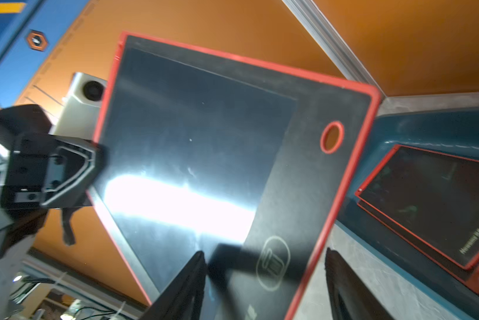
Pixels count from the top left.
Query: Identify whether the red-framed tablet at (x=455, y=199) is left or right of the gripper in the image.
Result: Right
Query: what's the forward distance to the red-framed tablet at (x=455, y=199) from the fingertips along the tool axis
Result: Approx. 0.174 m
